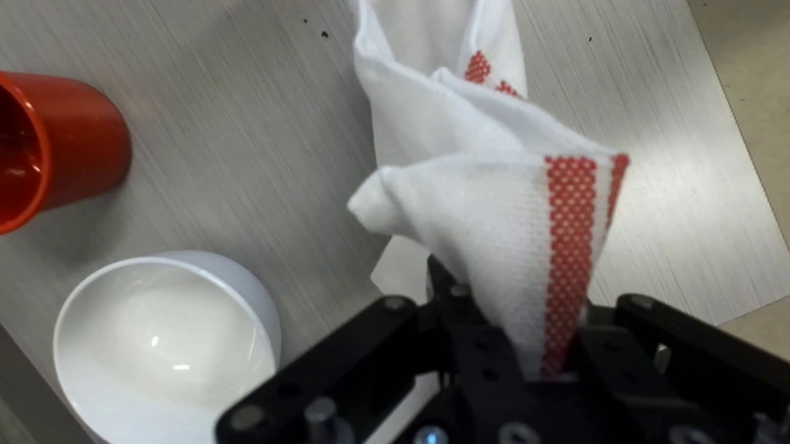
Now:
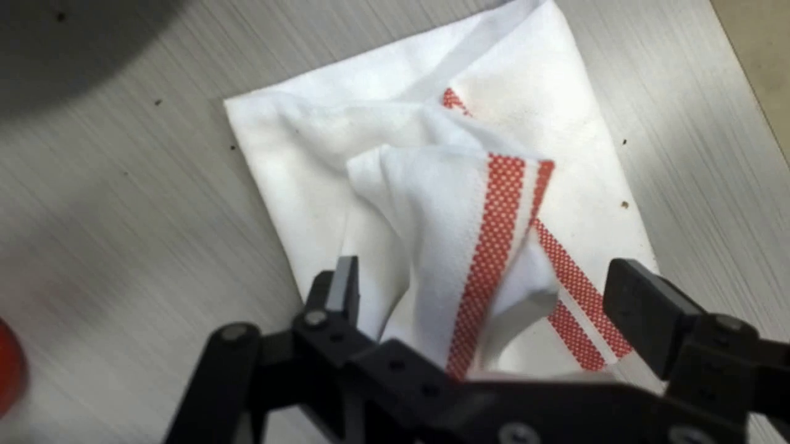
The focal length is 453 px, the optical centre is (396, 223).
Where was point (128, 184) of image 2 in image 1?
[230, 28]
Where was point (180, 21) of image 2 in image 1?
out of view
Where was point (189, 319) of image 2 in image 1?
[254, 139]
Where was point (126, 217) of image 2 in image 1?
[224, 52]
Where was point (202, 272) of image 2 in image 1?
[269, 102]
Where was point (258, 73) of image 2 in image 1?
out of view
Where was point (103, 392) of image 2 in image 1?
[182, 189]
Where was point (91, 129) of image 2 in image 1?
out of view
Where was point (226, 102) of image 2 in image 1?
out of view
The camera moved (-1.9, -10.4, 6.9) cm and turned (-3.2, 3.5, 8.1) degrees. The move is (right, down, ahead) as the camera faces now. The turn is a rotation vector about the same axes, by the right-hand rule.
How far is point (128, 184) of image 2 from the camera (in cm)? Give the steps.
In image 1: (230, 28)
Lens distortion: small
Without the rotation = (230, 28) rotated by (3.2, -3.5, -8.1) degrees = (164, 21)
Shift in y = 21 − 184 = -163 px
Pixels from centre = 21 − 223 = -202 px
Depth = (focal length × move down − pixels from centre × move ahead) / shift = (453 × (-10.4) − (-202) × 6.9) / (-163) = (-4711.2 − (-1393.8)) / (-163) = -3317.4 / (-163) = 20.4 cm
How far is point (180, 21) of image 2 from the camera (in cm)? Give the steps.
In image 1: out of view, so can't triangulate
Depth by eye ≈ 18.2 cm
